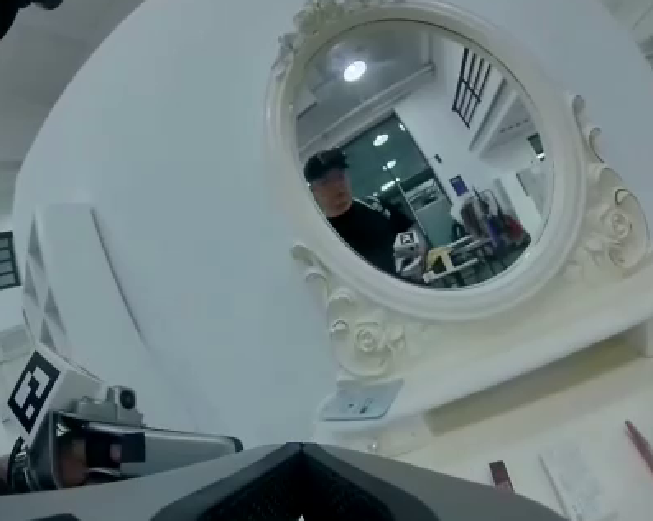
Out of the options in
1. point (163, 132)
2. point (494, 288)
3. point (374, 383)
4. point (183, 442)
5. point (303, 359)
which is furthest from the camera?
point (163, 132)

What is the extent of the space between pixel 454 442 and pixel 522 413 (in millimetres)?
118

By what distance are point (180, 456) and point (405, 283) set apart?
1.369 ft

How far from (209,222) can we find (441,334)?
0.609 metres

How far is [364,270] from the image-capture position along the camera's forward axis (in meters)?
0.449

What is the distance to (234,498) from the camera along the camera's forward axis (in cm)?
4.8

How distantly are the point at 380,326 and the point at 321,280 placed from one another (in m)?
0.144

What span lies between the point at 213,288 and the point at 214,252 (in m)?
0.098

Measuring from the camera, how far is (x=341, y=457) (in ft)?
0.258

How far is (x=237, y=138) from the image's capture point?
0.595 metres

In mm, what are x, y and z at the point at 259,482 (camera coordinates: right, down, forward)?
(-22, 72, 59)

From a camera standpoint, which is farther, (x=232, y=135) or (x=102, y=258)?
(x=102, y=258)

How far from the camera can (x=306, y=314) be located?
54.0 centimetres

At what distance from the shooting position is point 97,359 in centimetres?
58.1

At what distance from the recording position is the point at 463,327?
0.405 meters

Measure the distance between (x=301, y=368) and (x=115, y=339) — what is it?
0.693 m

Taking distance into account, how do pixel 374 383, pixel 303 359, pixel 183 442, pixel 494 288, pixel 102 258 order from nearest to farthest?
pixel 183 442, pixel 494 288, pixel 374 383, pixel 303 359, pixel 102 258

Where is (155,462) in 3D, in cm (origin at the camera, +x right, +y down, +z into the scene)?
(-10.7, 11.9, 9.9)

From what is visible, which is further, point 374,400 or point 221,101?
point 221,101

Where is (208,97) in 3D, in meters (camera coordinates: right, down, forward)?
(-0.317, -0.473, 0.627)

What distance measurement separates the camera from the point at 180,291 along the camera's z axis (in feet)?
2.228

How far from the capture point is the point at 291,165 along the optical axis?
1.669ft

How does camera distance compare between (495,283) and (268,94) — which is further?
(268,94)
